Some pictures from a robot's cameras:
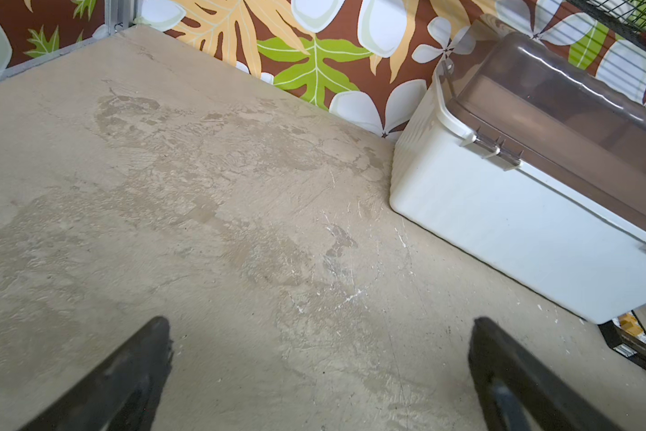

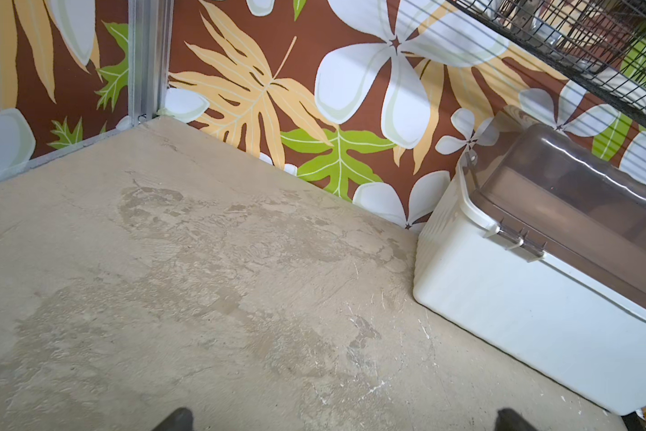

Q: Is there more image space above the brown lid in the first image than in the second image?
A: no
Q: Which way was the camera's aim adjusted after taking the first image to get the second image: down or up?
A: up
